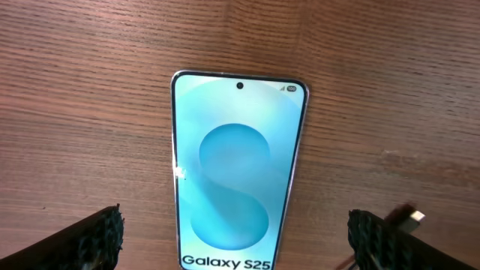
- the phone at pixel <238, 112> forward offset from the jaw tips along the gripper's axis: 2.0 inches
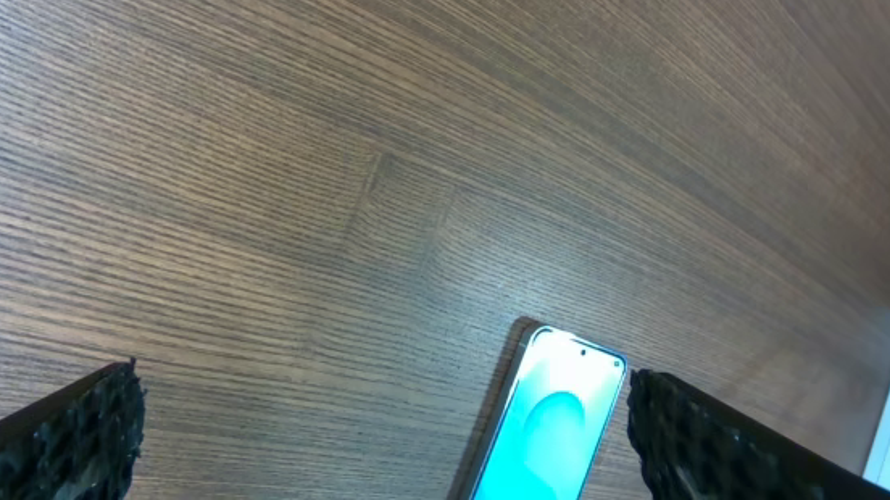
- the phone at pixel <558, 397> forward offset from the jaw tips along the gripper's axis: 4.5 inches
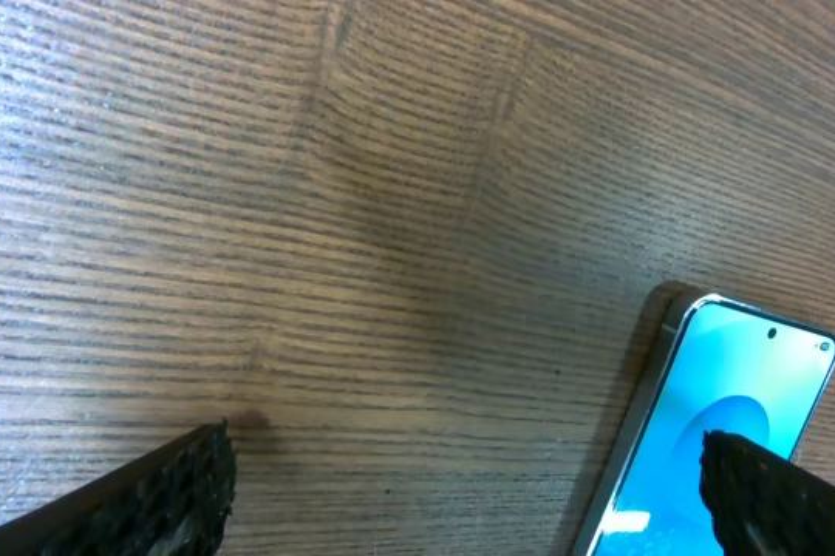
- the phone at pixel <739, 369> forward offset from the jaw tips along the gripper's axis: 1.9 inches
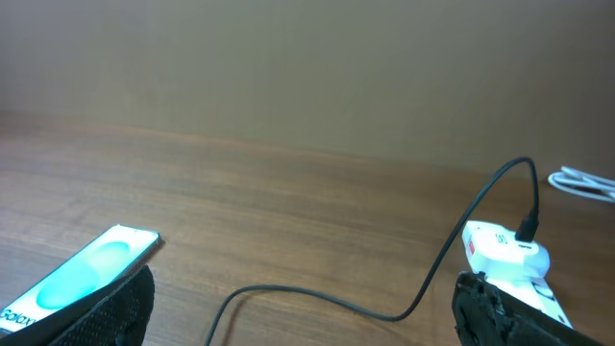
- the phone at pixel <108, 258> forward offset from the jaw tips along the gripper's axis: 7.5 inches
